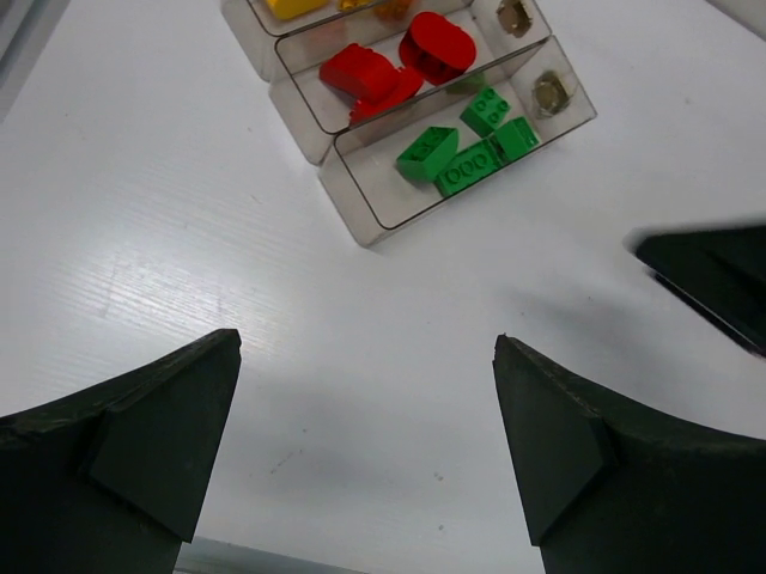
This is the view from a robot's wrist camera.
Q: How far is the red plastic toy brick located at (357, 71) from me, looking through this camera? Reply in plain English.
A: It's about 360 millimetres away.
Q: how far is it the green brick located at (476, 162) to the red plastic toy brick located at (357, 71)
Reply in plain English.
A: 129 millimetres
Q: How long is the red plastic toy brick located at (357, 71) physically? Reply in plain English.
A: Probably 54 millimetres.
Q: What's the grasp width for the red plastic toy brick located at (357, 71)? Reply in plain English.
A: Approximately 37 millimetres.
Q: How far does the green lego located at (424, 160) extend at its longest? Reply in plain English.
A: Maybe 55 millimetres.
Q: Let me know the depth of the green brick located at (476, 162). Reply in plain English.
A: Somewhere near 416 millimetres.
